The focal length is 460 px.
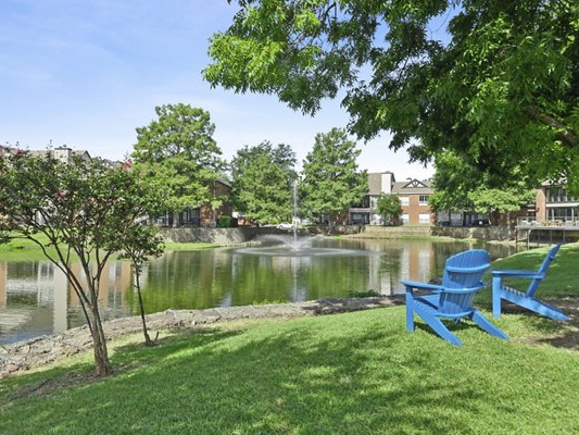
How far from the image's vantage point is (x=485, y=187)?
171ft

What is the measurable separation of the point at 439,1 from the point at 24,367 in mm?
10134

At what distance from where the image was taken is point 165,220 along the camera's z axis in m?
57.3

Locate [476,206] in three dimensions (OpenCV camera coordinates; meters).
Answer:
(22.21, -1.35, 54.92)

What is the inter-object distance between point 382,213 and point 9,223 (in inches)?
2750

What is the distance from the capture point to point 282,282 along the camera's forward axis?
2159 cm

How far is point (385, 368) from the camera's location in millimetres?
5173

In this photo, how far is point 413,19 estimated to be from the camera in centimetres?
788

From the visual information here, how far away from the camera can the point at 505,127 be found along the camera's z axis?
19.0 feet

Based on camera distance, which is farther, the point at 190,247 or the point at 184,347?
the point at 190,247

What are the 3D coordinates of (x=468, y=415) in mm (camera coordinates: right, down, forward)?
(1542, 1708, 3974)

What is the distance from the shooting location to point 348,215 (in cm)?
7696

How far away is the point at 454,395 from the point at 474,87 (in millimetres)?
3603

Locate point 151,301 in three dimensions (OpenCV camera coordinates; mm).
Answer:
(-5167, 3152, 16969)

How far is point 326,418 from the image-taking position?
157 inches

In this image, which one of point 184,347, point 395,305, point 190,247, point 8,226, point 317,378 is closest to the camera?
point 317,378

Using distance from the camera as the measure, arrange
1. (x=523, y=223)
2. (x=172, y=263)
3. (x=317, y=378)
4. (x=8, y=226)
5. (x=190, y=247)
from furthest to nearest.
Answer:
(x=523, y=223) → (x=190, y=247) → (x=172, y=263) → (x=8, y=226) → (x=317, y=378)

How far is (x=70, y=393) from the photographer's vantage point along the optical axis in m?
6.27

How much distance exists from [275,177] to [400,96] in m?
50.9

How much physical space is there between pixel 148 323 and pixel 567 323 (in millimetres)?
9674

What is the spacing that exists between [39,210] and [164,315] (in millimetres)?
6252

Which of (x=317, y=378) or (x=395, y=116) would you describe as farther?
(x=395, y=116)

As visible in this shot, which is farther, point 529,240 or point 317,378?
point 529,240
